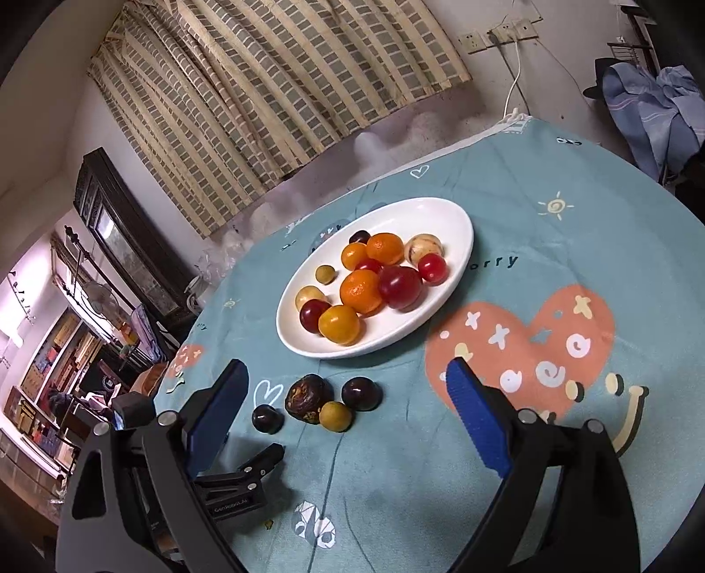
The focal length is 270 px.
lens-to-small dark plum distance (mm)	199
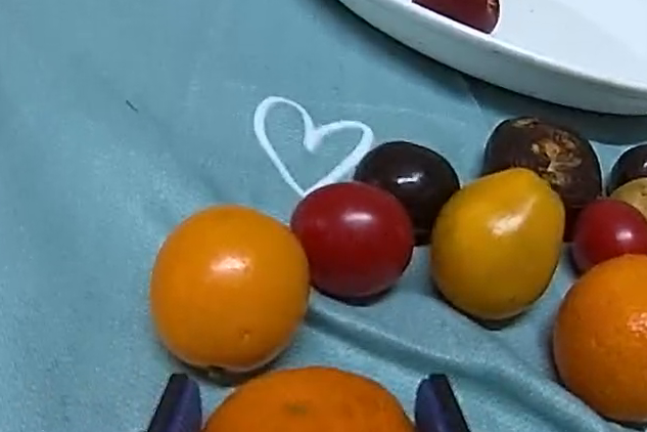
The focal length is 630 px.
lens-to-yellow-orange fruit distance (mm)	157
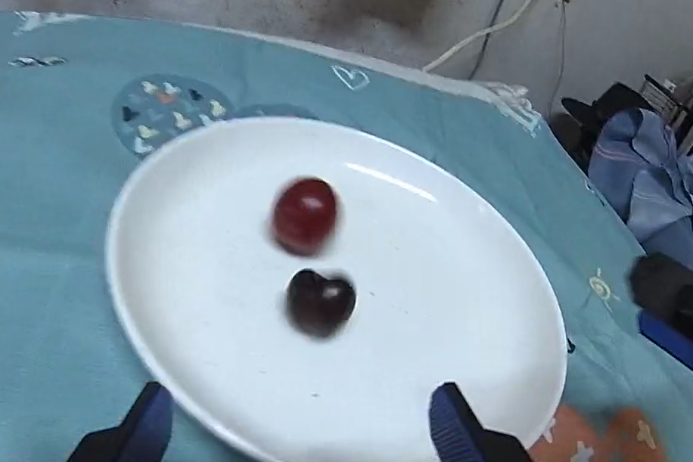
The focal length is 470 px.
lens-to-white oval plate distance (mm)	200
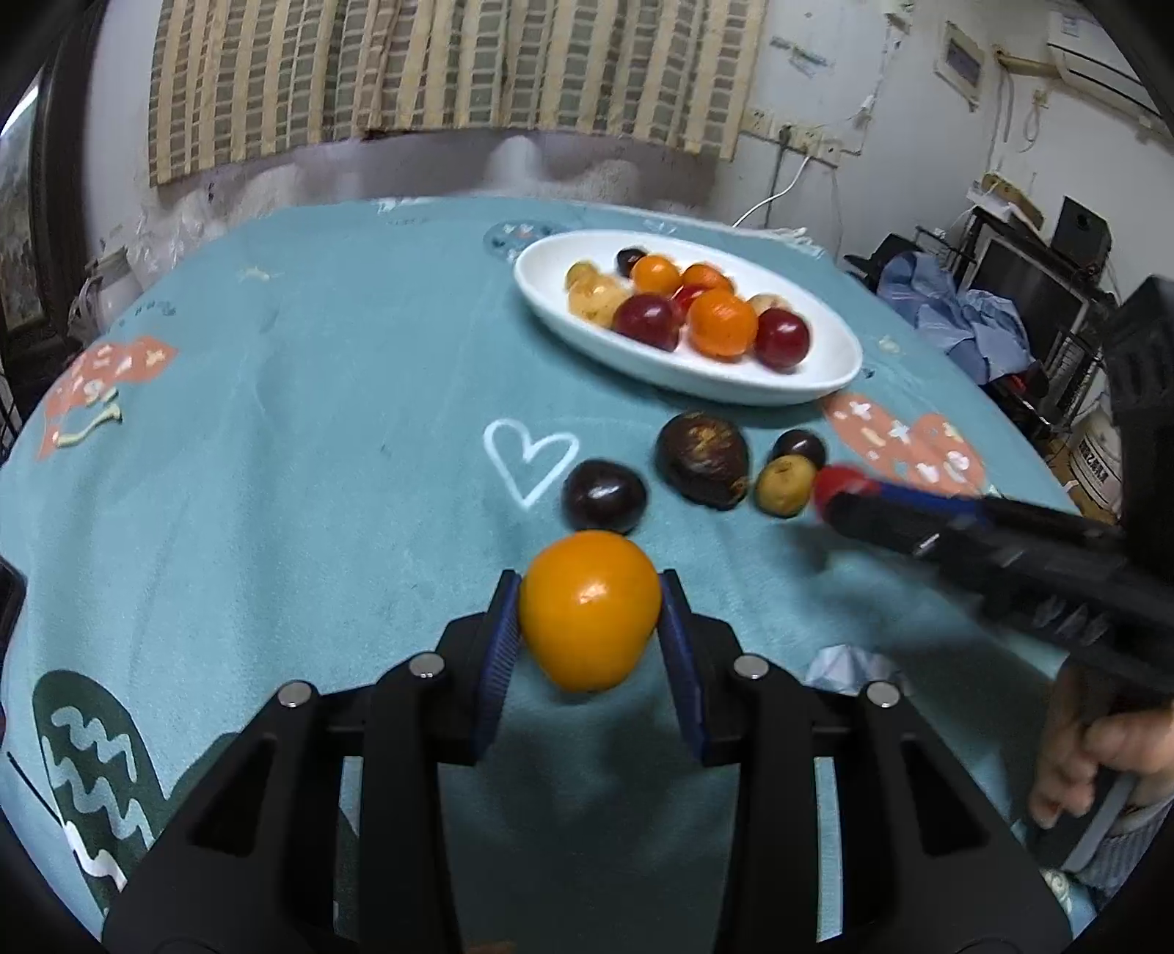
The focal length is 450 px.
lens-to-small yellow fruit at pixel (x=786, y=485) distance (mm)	181
